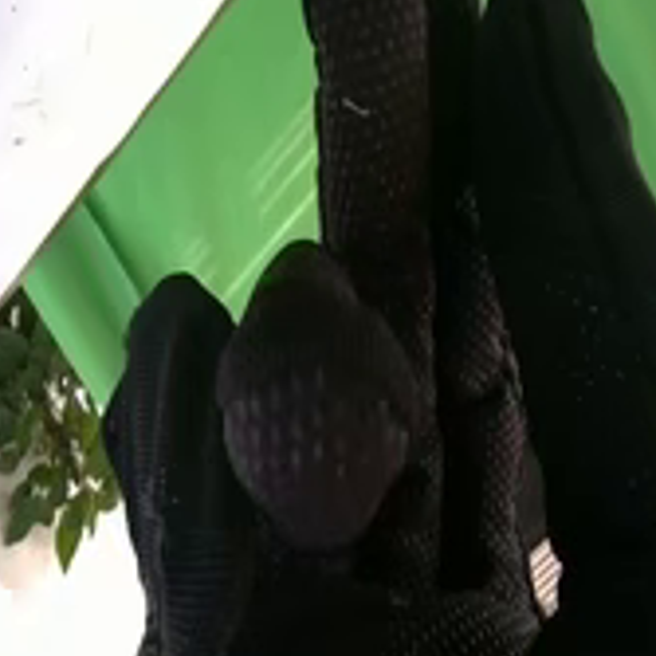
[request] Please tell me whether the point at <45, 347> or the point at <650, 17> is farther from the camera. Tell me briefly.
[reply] The point at <45, 347> is further away.
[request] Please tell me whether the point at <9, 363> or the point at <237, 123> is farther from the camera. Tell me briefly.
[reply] The point at <9, 363> is further away.
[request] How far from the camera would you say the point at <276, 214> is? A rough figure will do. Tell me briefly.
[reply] 1.3 m.
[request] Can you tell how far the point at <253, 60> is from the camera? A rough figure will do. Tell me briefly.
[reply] About 1.2 m.
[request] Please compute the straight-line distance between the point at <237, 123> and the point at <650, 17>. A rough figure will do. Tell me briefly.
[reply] Looks like 1.2 m.
